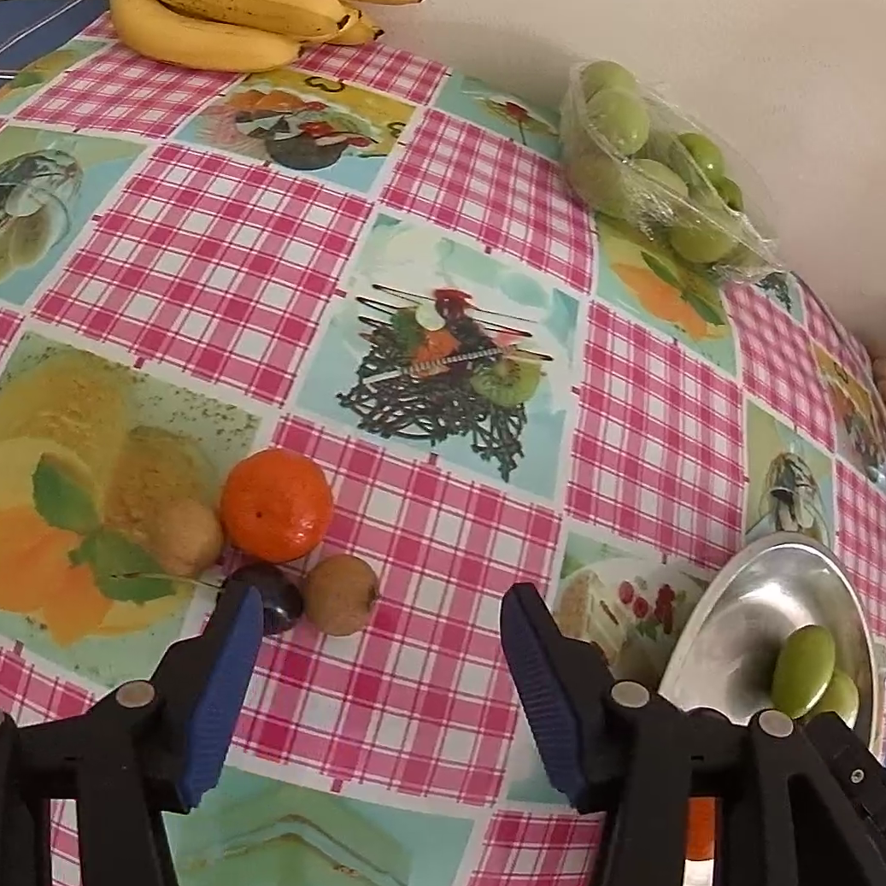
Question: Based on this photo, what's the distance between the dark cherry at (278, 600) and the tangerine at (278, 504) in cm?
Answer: 3.0 centimeters

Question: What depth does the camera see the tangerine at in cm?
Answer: 15.9 centimeters

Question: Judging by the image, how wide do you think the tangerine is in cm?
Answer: 3.5 centimeters

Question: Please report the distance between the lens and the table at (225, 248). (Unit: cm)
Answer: 21.9 centimeters

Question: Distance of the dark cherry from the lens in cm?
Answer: 15.9 centimeters

